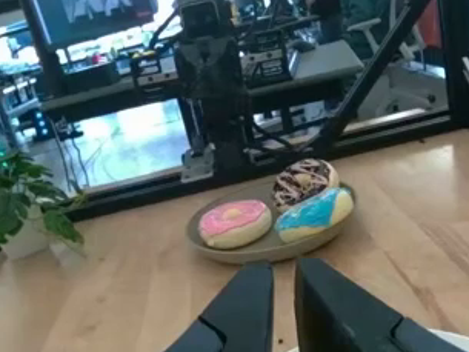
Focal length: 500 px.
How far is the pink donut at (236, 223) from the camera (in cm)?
53.5
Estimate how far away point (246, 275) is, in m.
0.093
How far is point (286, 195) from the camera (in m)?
0.567
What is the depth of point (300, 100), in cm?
105.4
